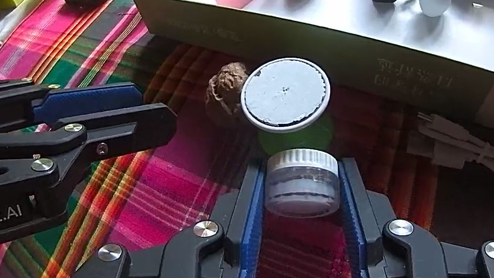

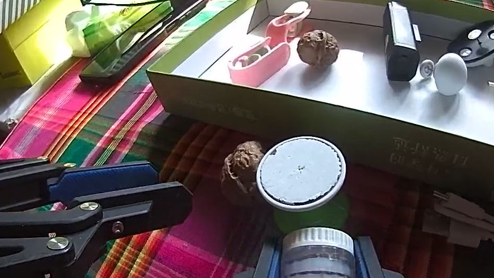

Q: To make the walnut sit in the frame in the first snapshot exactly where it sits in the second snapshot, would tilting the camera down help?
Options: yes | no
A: no
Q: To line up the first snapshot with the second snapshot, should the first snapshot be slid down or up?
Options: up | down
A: down
